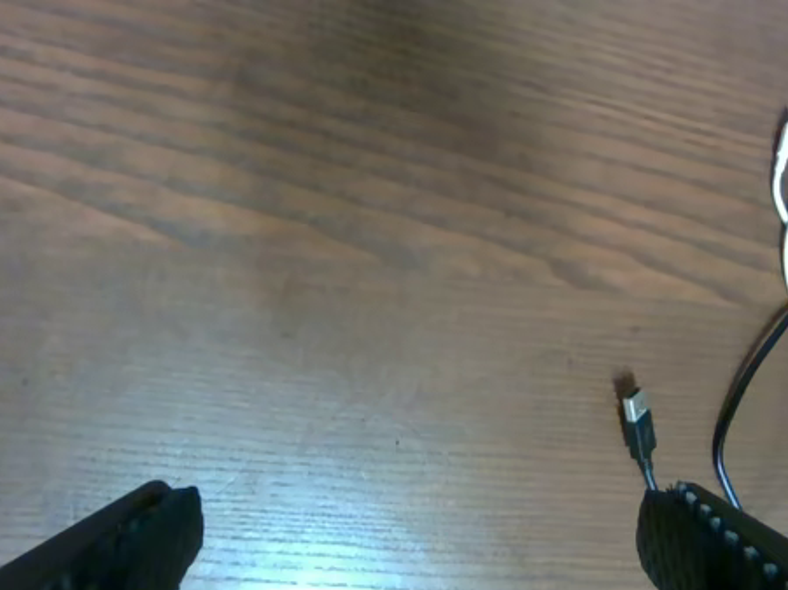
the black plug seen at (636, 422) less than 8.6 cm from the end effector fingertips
No
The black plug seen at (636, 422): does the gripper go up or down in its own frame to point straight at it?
Down
